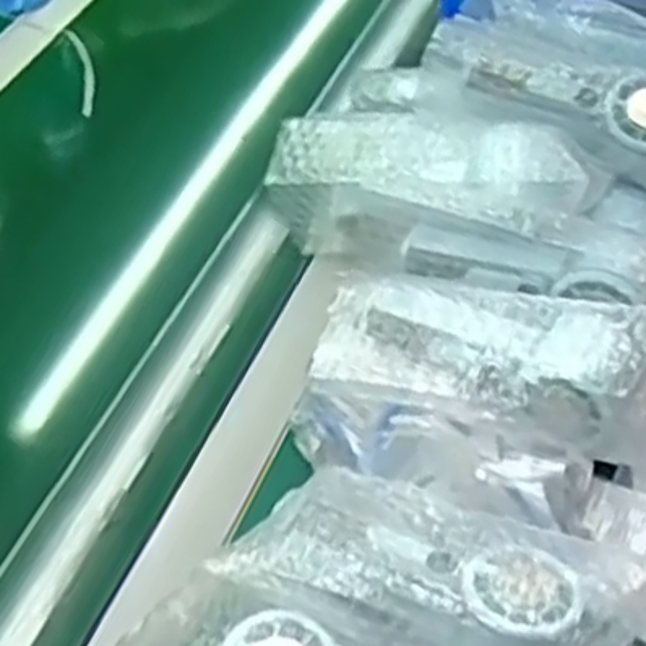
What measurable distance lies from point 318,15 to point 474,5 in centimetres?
40.7

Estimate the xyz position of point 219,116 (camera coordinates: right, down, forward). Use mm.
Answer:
(-121, -243, 1240)

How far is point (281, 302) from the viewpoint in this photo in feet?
2.44

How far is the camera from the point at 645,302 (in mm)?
585

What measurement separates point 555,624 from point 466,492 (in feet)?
0.26

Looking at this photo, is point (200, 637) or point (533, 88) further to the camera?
point (533, 88)

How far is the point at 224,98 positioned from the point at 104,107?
0.451 ft

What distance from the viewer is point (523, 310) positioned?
584 millimetres

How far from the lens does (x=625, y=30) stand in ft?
2.28

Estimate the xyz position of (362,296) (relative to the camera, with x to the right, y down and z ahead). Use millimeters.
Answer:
(23, -15, 601)

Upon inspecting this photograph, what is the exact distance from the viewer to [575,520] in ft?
1.86

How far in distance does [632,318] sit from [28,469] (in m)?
0.71

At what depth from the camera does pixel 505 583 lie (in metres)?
0.51

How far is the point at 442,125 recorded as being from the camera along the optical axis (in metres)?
0.66

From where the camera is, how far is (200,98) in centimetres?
122.7

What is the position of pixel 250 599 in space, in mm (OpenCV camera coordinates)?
(-33, 128, 530)

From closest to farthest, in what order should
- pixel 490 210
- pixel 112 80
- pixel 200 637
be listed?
pixel 200 637
pixel 490 210
pixel 112 80

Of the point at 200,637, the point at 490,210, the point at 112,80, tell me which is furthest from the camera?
the point at 112,80

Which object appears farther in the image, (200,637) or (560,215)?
(560,215)

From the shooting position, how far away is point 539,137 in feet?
2.06

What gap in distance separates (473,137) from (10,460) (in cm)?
63.5

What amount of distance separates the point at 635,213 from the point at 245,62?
640mm

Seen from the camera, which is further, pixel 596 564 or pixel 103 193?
pixel 103 193
